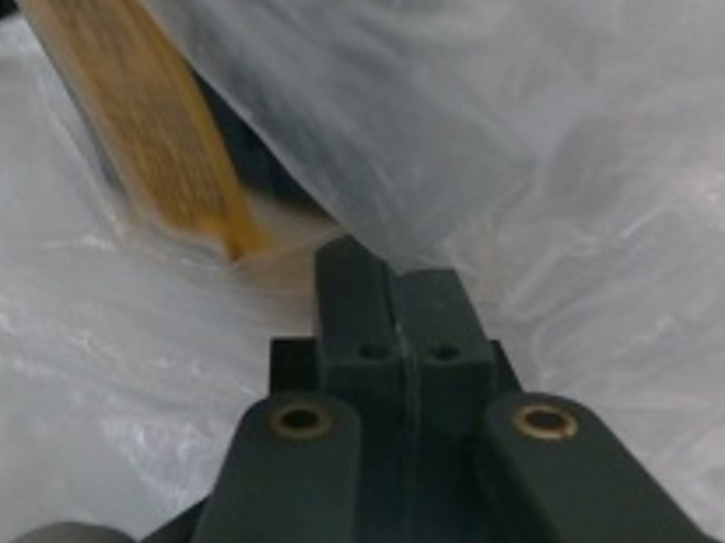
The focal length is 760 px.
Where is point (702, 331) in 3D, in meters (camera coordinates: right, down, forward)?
(0.074, 0.013, 0.172)

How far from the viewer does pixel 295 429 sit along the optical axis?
71mm

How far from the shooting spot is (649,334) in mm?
172

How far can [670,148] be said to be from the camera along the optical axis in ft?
0.591

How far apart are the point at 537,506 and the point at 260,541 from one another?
0.070ft

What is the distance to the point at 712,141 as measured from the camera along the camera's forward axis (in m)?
0.181

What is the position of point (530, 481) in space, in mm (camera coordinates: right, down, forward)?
(13, 17, 62)

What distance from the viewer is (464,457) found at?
3.13 inches

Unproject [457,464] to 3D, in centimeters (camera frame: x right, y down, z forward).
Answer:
(1.0, 2.0, 7.9)

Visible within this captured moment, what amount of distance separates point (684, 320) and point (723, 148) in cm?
4.2

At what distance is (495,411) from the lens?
7.1 centimetres

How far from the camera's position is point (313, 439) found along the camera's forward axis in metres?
0.067

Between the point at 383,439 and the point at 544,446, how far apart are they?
0.063 ft

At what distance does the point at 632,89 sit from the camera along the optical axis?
17.9 cm

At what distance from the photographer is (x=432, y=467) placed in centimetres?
7.9
